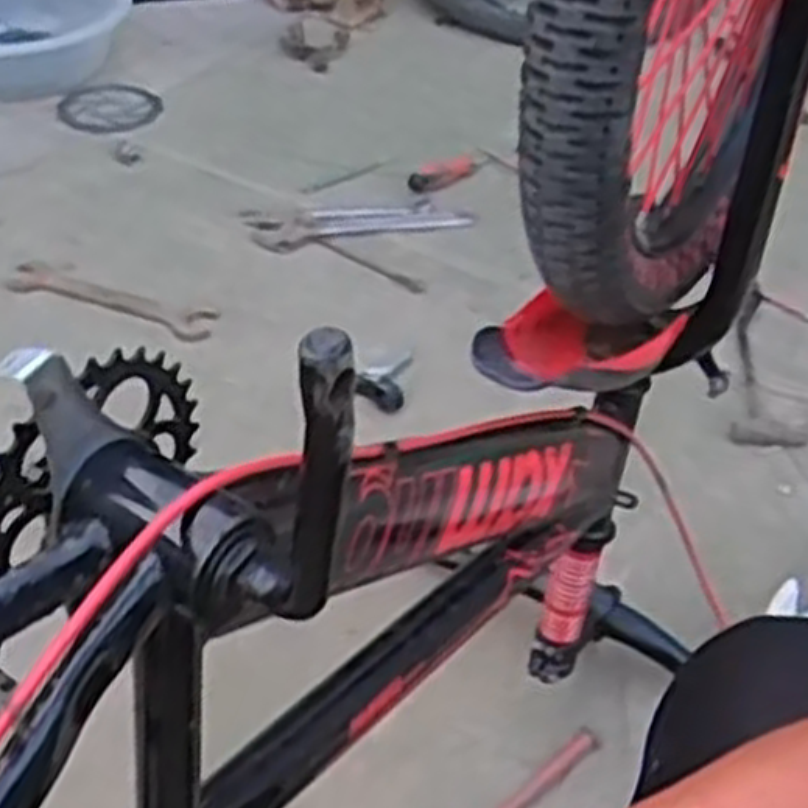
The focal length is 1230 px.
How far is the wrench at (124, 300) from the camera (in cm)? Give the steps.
Opposite edges: (10, 274), (212, 331)
Actual size parallel to the image plane ≈ 24.7 cm
Apparent size = √((212 - 10)² + (331 - 274)²) = 210 px
Distance from the camera = focal length × actual size / apparent size = 1230 × 24.7 / 210 = 144.7 cm
